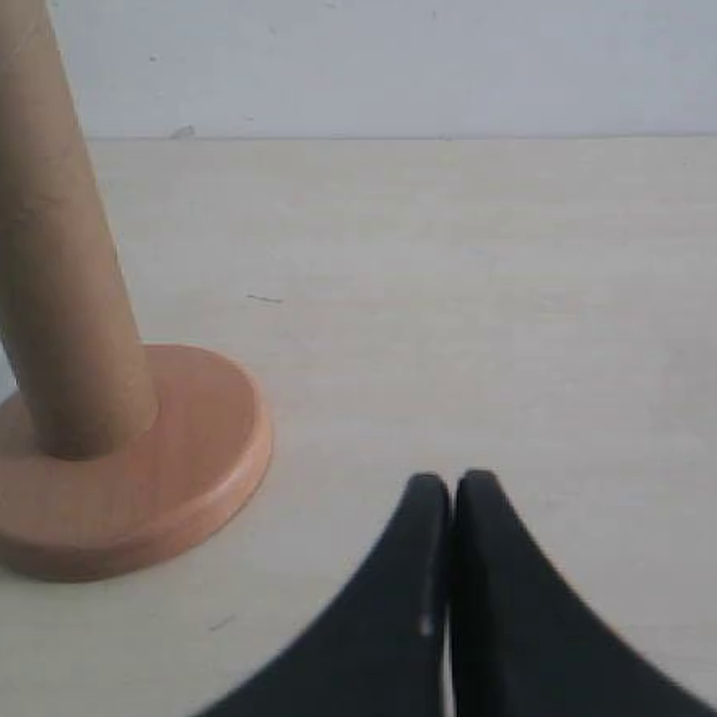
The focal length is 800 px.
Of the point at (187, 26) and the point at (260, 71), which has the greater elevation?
Of the point at (187, 26) and the point at (260, 71), the point at (187, 26) is higher.
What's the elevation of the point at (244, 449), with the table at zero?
Relative to the table, the height of the point at (244, 449) is 0.019 m.
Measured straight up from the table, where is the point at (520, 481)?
Measured up from the table, the point at (520, 481) is at 0.000 m.
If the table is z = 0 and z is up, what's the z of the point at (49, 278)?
Measured up from the table, the point at (49, 278) is at 0.111 m.
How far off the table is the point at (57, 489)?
The point at (57, 489) is 0.021 m above the table.
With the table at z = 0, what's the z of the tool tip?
The fingertips are 0.167 m off the table.
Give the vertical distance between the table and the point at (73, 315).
Relative to the table, the height of the point at (73, 315) is 0.093 m.
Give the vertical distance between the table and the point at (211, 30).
Measured up from the table, the point at (211, 30) is at 0.089 m.
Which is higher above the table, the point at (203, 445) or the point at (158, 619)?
Of the point at (203, 445) and the point at (158, 619), the point at (203, 445) is higher.
